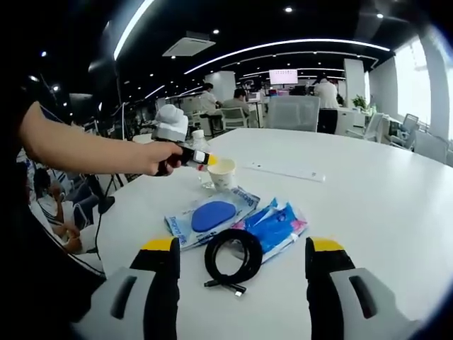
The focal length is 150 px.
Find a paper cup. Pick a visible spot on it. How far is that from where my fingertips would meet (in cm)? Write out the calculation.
Where the fingertips would meet: pixel (251, 234), depth ~ 12.8 cm
Paper cup: pixel (222, 173), depth ~ 39.1 cm
Forward = object depth - fingertip depth = 39.1 - 12.8 = 26.3 cm
Right of the fingertips ~ -5.5 cm
Down from the fingertips ~ -5.5 cm
Straight-line distance = sqrt(forward**2 + right**2 + down**2) = sqrt(26.3**2 + (-5.5)**2 + (-5.5)**2) = 27.4 cm
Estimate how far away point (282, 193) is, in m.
0.401
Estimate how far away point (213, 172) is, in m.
0.393
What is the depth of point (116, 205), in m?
0.438
